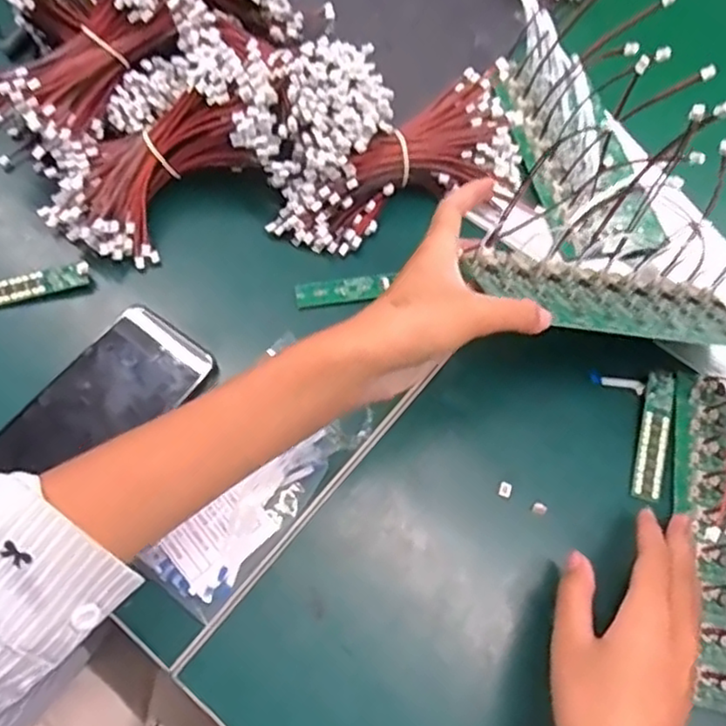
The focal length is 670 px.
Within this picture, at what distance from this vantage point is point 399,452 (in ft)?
1.348

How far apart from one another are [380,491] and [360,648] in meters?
0.086

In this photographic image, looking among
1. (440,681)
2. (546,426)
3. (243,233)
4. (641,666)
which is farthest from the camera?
(243,233)

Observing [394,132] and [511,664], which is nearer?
[511,664]

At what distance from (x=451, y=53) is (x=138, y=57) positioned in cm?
25.1

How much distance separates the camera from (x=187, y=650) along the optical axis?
35.8 cm

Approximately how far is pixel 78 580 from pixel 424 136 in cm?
34.8

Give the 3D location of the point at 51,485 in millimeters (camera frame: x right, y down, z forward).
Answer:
(-140, 55, 303)

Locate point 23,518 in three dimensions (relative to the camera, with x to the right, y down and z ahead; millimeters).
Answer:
(-144, 66, 285)

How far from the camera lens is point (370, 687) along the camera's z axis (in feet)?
1.176

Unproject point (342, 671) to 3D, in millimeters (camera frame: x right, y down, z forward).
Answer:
(-11, 165, 361)

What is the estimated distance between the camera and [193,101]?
0.438m

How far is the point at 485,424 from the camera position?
1.393ft

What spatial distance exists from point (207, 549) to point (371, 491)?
0.098m

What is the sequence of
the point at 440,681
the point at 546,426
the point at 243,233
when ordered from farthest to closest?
the point at 243,233 → the point at 546,426 → the point at 440,681

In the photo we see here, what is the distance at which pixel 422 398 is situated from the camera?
0.428 meters

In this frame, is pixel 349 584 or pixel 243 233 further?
pixel 243 233

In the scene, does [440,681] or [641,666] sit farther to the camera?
[440,681]

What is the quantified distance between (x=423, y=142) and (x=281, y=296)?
145mm

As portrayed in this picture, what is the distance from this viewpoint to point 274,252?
0.468 meters

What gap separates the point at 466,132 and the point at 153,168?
0.709 ft

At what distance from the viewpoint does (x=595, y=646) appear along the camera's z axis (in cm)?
31.8

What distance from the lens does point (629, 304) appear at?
0.413 metres
